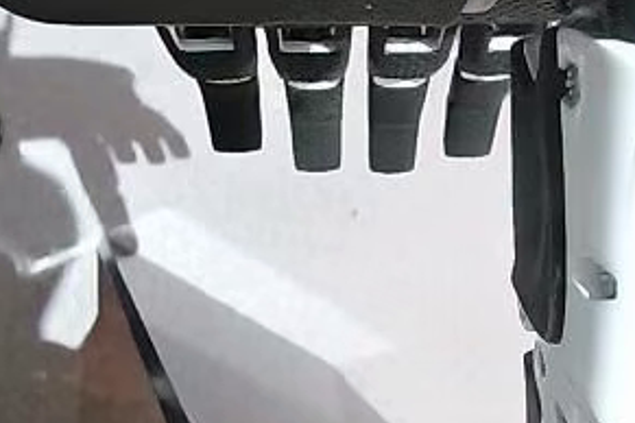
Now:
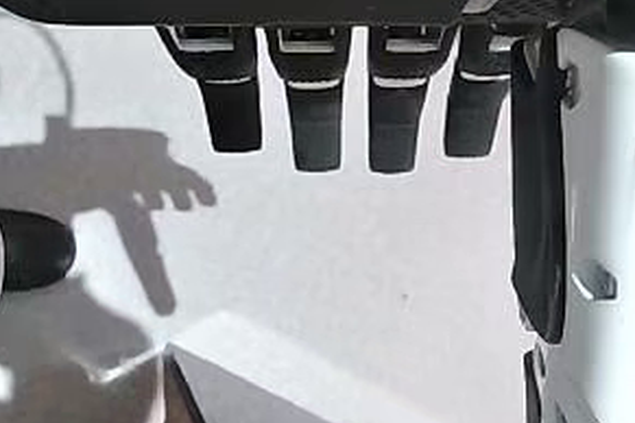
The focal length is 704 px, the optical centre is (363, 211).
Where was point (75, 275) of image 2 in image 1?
[2, 158]
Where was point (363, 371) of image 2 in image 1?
[307, 282]
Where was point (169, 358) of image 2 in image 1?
[106, 258]
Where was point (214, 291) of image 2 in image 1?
[158, 187]
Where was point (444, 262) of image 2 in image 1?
[398, 179]
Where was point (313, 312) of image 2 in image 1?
[259, 218]
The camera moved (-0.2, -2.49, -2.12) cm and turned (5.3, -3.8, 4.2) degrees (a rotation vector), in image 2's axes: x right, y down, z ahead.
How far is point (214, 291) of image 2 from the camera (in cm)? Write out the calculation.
In image 1: (158, 187)
Lens distortion: small
Without the rotation = (158, 187) rotated by (-5.3, 3.8, -4.2) degrees = (209, 265)
Disparity in y = 265 − 291 = -26 px
Pixels from centre = 265 − 211 = 54 px
Depth = (focal length × move down − pixels from centre × move ahead) ÷ disparity = (704 × (-2.49) − 54 × (-2.12)) ÷ (-26) = (-1752.96 − (-114.48)) ÷ (-26) = -1638.48 ÷ (-26) = 63.0 cm
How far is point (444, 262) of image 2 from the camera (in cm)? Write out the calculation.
In image 1: (398, 179)
Lens distortion: small
Without the rotation = (398, 179) rotated by (-5.3, 3.8, -4.2) degrees = (445, 240)
Disparity in y = 240 − 262 = -22 px
Pixels from centre = 240 − 211 = 29 px
Depth = (focal length × move down − pixels from centre × move ahead) ÷ disparity = (704 × (-2.49) − 29 × (-2.12)) ÷ (-22) = (-1752.96 − (-61.48)) ÷ (-22) = -1691.48 ÷ (-22) = 76.9 cm
